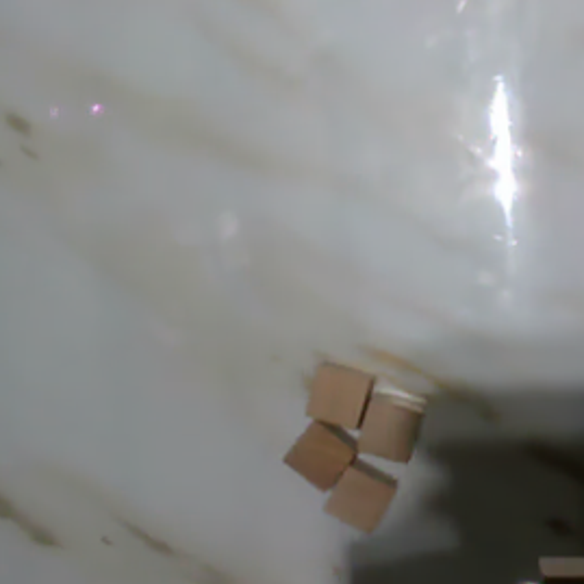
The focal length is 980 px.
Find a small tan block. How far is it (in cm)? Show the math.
Position in the image: (318, 456)
Opposite edges: (305, 476), (341, 430)
Size in pixels = √((341 − 305)² + (476 − 430)²) = 58 px
True size ≈ 2.1 cm
Distance from the camera = focal length × true size ÷ size in pixels = 980 × 2.1 ÷ 58 = 35.5 cm
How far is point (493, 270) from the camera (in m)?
0.362
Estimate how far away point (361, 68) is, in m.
0.356
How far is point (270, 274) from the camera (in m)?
0.366
